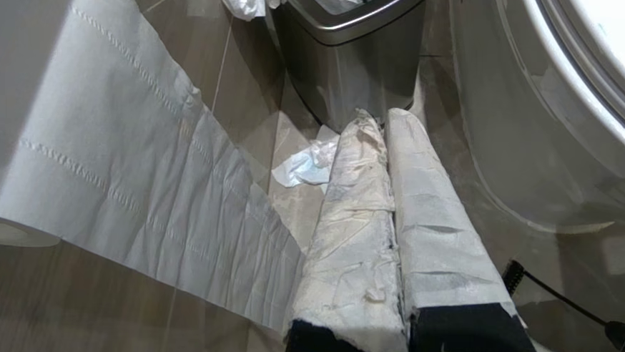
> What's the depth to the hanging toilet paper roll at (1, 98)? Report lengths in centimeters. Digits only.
15.0
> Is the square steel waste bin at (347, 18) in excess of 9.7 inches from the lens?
yes
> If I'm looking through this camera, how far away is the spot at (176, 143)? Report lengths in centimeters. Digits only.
24.3
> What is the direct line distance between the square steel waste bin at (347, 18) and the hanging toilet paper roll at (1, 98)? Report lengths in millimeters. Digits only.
458
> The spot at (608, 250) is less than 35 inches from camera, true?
yes
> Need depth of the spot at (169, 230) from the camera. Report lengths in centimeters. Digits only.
24.6
